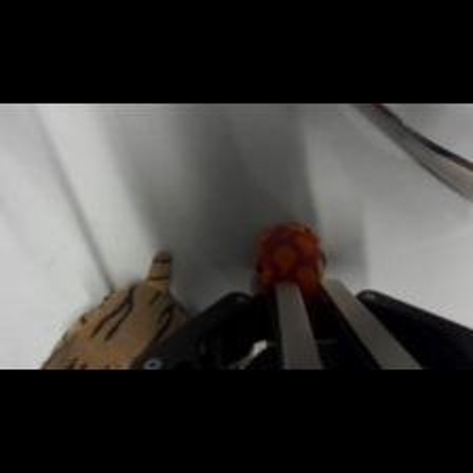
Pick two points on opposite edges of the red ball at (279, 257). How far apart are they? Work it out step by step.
Real span ~ 3.4 cm
Opposite edges: (255, 252), (321, 266)
Apparent span = sqrt((321 - 255)**2 + (266 - 252)**2) = 67 px
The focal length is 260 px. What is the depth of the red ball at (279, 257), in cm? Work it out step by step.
Distance = focal length * real span / apparent span = 260 * 3.4 / 67 = 13.2 cm
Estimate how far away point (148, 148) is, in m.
0.146
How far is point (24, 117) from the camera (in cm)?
14.0
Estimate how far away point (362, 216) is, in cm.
16.1
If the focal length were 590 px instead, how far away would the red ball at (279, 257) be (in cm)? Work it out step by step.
Distance = focal length * real span / apparent span = 590 * 3.4 / 67 = 29.9 cm
